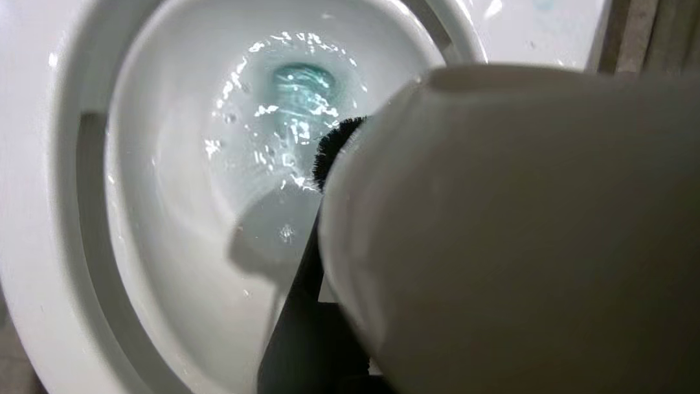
[request] What distance is the spot at (530, 39) from the camera at?
[reply] around 26.9 cm
[request] distance from camera to the spot at (127, 71)?
[reply] around 31.1 cm
[request] What is the depth value of the spot at (15, 353)?
[reply] around 69.8 cm
[request] Work out how far the spot at (53, 385) is from the camera's viewpoint.
[reply] around 27.6 cm
